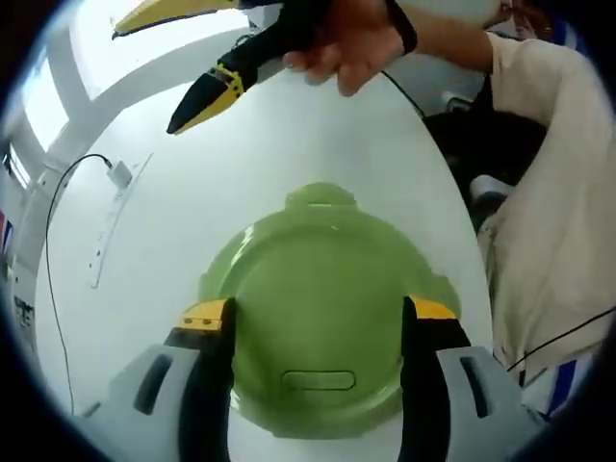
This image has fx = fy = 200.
Between the surface at column 241, row 262 and the white table @ column 192, row 183, the one closer to the camera is the surface at column 241, row 262.
The surface at column 278, row 169 appears at a camera distance of 26.8 cm.
The range from the camera to the surface at column 368, row 106 is 36.5 cm.
In this photo, of the surface at column 258, row 320 and the surface at column 151, row 201, the more distant one is the surface at column 151, row 201.
In camera coordinates, the surface at column 157, row 299 has a depth of 17.3 cm.
Measured from the camera, the surface at column 405, row 335 is 8.7 cm away.
The estimated distance from the white table @ column 192, row 183 to the surface at column 278, row 169 is 13.3 cm.
Between the surface at column 368, row 106 and the surface at column 157, row 299, the distance is 48.4 cm.
